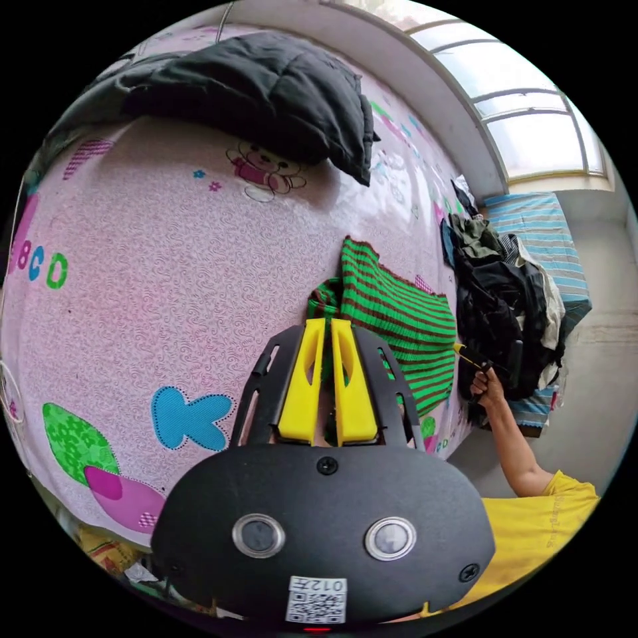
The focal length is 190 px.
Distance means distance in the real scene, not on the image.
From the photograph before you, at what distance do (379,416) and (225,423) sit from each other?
0.645 feet

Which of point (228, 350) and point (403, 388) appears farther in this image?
point (228, 350)

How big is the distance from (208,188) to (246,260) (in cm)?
11.0

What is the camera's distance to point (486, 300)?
56.7 centimetres

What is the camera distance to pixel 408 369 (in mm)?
321

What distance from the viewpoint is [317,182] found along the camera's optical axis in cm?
25.5

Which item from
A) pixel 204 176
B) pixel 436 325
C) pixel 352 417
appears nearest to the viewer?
pixel 352 417

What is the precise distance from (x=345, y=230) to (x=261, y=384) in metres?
0.282

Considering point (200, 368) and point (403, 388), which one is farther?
point (200, 368)

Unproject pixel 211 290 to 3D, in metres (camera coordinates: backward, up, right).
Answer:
(-0.179, 0.036, -0.120)

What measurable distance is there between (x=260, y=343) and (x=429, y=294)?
39.2cm

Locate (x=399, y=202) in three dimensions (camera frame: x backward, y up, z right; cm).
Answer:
(-39.0, 30.5, 19.3)

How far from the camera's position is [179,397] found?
6.20 inches

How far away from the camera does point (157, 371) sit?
0.145 m

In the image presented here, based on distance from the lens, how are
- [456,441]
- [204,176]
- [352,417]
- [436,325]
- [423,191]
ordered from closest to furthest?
[352,417]
[204,176]
[436,325]
[423,191]
[456,441]

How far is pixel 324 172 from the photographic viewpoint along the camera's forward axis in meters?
0.263

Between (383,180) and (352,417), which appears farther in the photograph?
(383,180)

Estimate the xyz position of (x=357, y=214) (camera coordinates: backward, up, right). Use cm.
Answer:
(-30.3, 19.9, 6.4)

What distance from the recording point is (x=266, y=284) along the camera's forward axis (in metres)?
0.214

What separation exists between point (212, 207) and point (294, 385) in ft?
0.733

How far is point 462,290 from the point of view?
59.7 centimetres

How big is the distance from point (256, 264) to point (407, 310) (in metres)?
0.247

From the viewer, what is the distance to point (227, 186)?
18.1 cm
